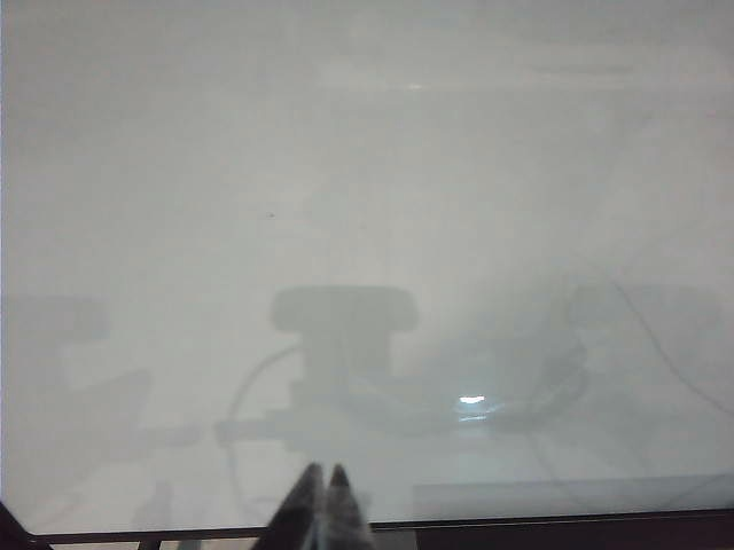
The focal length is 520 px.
Determine whether the point at (638,95) is positioned at a distance of less than 0.47 meters from the camera. Write 1 for yes and 0 for no.
1
Say the depth of the point at (446,250). Use meters. Round it. Reply in plain English.
0.29 meters or so.
Am I right that the point at (364,240) is closer to the camera than the point at (447,37), or not? Write 1 for yes and 0 for no.
0
